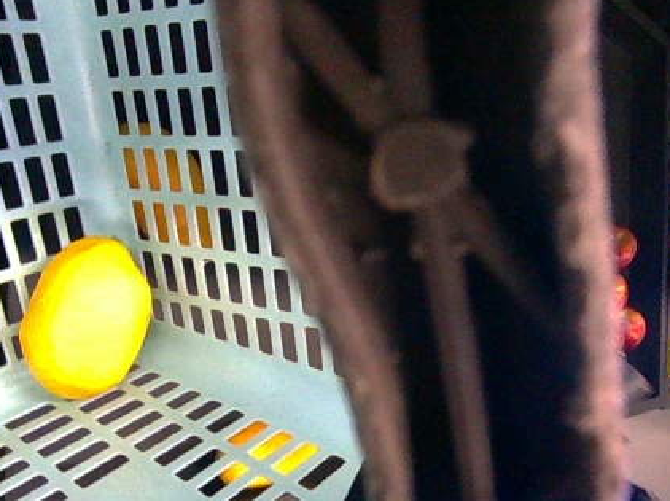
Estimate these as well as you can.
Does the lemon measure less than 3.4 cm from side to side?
Nope.
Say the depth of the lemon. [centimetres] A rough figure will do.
30 cm.
